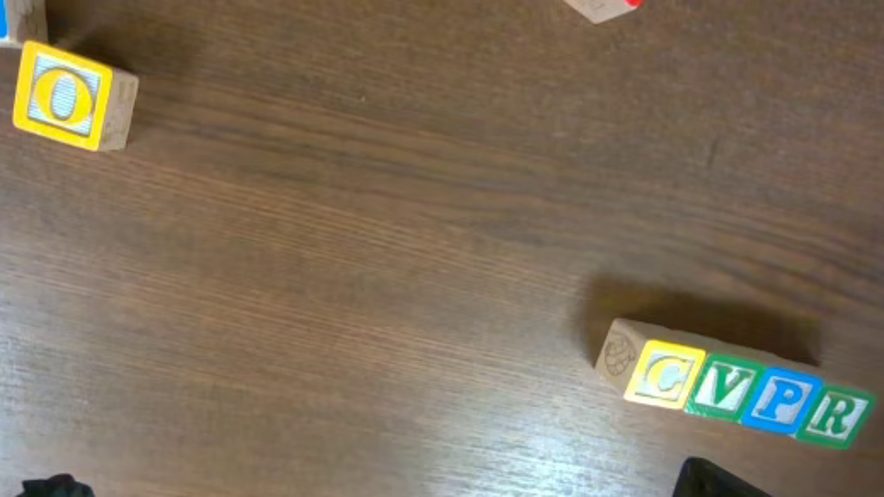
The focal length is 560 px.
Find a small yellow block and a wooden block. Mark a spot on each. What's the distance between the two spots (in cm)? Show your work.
Small yellow block: pixel (668, 363), depth ≈ 24.5 cm
Wooden block: pixel (75, 92), depth ≈ 19.5 cm
Gap across the image ≈ 25.8 cm
Depth gap = 24.5 - 19.5 = 5.0 cm
Straight-line distance = √(gap across the image² + depth gap²) = √(25.8² + 5.0²) = 26.3 cm
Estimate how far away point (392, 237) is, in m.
0.249
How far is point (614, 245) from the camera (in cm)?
25.7
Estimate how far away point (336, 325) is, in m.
0.260
